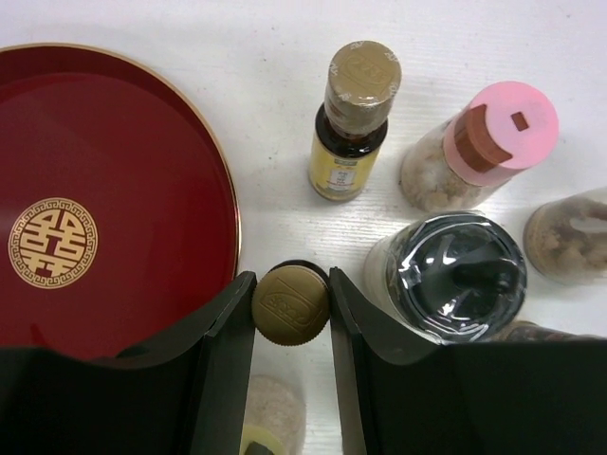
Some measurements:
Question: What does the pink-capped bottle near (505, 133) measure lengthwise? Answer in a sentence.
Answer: Tip to tip, the pink-capped bottle near (505, 133) measures about 4.5 inches.

